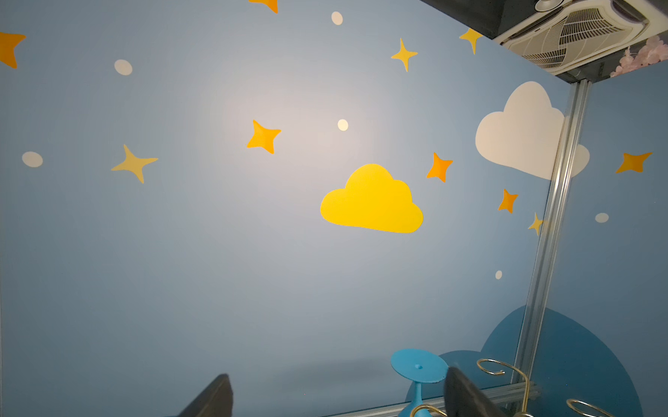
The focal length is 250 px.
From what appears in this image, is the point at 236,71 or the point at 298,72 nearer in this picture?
the point at 236,71

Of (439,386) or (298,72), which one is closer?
(298,72)

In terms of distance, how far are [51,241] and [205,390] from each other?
1.492ft

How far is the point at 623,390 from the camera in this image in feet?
1.778

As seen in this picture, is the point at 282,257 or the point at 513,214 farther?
the point at 513,214

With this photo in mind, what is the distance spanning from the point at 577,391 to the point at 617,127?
0.635 meters

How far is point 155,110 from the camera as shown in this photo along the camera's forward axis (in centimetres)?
39.1

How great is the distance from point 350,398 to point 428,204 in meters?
0.455

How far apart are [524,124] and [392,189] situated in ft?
1.311

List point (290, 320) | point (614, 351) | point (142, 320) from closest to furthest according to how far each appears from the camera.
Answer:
point (142, 320), point (290, 320), point (614, 351)

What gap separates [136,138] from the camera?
0.385 m

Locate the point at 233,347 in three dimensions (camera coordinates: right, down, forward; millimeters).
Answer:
(-186, 244, 454)

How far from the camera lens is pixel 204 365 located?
0.438 m

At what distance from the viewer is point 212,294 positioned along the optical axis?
436 mm

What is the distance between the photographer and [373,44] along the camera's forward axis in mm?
498

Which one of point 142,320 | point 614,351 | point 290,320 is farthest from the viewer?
point 614,351

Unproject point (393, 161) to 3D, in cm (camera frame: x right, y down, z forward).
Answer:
(12.5, -8.8, 53.5)

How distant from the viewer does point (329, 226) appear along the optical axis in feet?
1.643

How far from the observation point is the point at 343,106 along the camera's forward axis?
49.0cm

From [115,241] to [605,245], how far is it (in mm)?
1032

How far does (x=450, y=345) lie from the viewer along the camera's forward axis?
0.638 m

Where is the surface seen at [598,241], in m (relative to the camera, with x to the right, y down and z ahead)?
(0.671, 0.078, 0.627)

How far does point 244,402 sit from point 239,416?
27 millimetres
